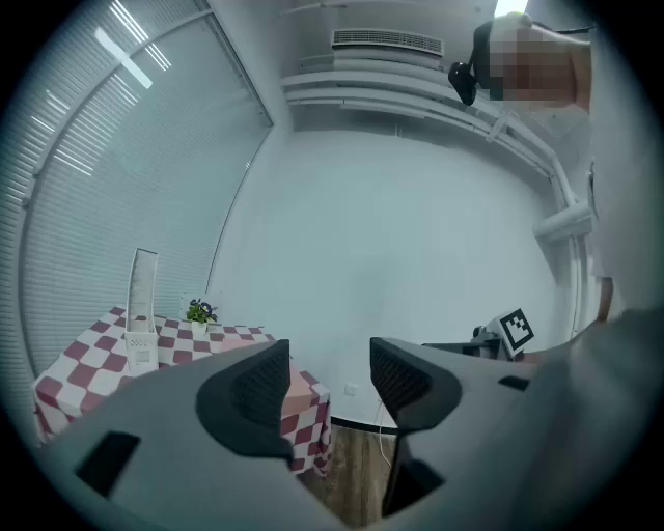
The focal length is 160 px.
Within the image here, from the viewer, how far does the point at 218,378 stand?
0.140ft

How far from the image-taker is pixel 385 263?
1025 millimetres

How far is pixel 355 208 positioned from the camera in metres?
1.128

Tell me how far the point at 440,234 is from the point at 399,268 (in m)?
0.412

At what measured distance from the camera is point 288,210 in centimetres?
120.7

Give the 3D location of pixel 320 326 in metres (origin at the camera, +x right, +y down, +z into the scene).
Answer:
(-0.089, 0.415, 1.017)

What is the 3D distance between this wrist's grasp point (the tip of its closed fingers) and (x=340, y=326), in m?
0.955

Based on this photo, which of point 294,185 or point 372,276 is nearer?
point 372,276

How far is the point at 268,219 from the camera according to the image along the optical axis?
121.3cm

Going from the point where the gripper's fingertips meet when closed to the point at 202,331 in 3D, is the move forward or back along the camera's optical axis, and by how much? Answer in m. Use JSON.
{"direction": "forward", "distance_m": 0.402}

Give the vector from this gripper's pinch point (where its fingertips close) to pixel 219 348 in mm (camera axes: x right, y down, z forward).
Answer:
(-454, 276, 381)

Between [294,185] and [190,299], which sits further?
[294,185]

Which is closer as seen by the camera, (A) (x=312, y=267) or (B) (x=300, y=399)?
(B) (x=300, y=399)

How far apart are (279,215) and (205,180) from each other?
595mm

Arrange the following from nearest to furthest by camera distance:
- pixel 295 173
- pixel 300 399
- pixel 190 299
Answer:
1. pixel 300 399
2. pixel 190 299
3. pixel 295 173

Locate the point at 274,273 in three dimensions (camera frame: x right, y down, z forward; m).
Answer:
(-0.440, 0.061, 1.130)

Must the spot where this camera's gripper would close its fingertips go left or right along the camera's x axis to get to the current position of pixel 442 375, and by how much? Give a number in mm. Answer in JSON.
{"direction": "right", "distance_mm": 33}

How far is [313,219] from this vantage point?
1162mm

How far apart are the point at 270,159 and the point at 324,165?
49.2 cm

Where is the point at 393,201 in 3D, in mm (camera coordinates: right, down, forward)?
(459, -482, 1095)

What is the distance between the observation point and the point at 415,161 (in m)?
1.131

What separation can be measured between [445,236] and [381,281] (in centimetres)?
59.7

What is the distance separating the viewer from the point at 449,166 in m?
1.083

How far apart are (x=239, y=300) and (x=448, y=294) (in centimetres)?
156.1

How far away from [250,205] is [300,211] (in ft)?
1.376

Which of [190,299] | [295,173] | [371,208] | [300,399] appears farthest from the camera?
[295,173]

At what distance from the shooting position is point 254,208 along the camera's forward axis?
3.987 feet
